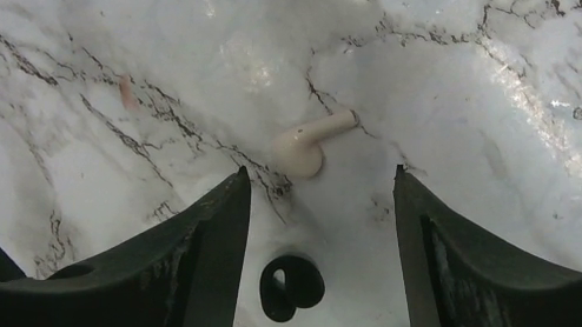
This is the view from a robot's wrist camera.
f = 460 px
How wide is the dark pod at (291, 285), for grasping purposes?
2.4 centimetres
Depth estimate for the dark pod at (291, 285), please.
17.2 centimetres
